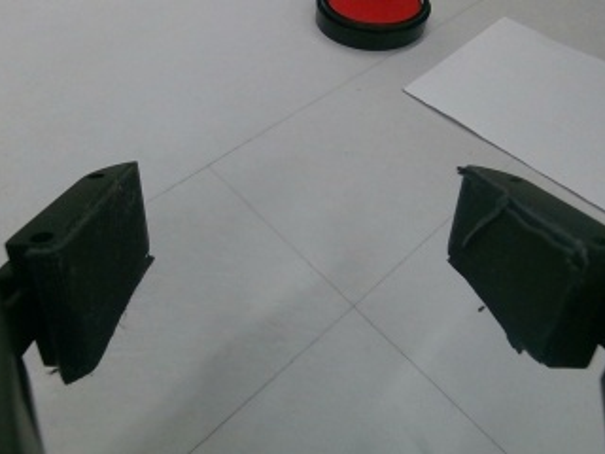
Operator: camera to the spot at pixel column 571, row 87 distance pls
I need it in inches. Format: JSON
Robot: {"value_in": 9.2}
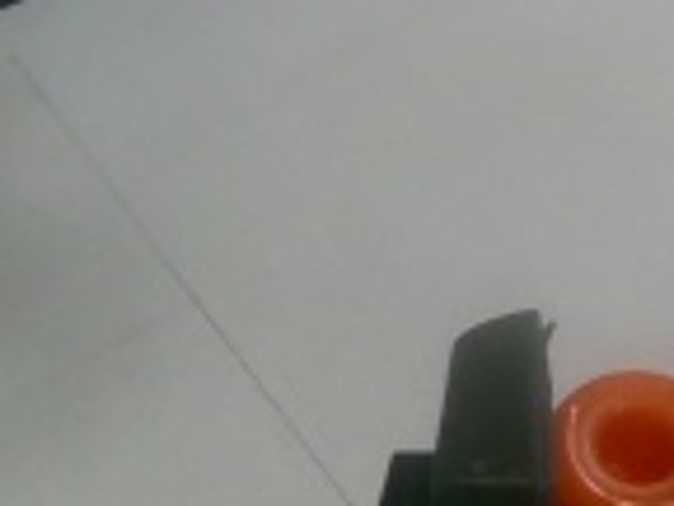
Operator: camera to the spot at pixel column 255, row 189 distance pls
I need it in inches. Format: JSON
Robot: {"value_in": 12.4}
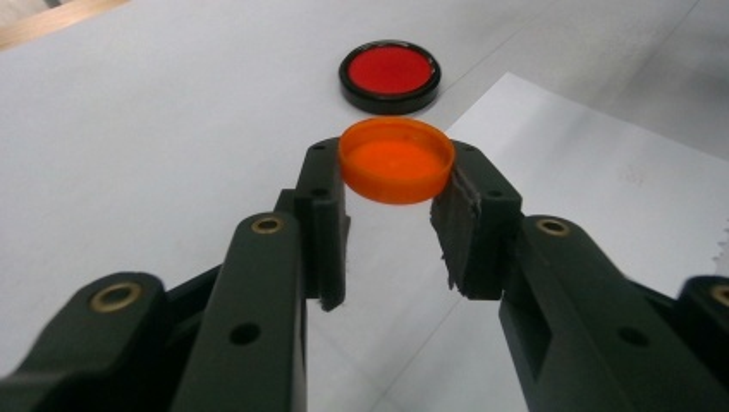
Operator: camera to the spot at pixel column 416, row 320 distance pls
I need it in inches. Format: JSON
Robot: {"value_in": 6.4}
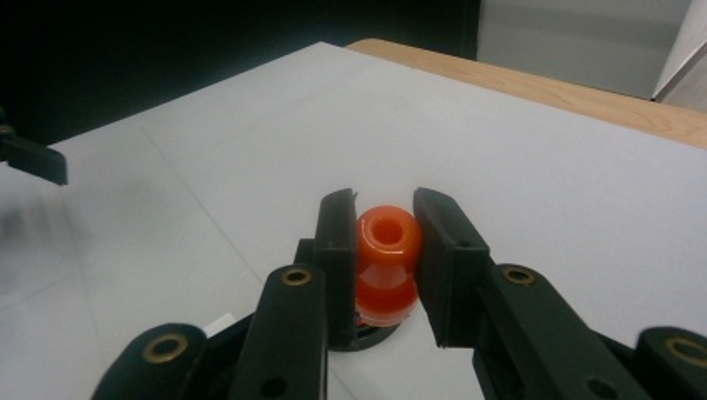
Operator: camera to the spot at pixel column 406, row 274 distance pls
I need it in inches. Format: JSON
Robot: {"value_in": 3.7}
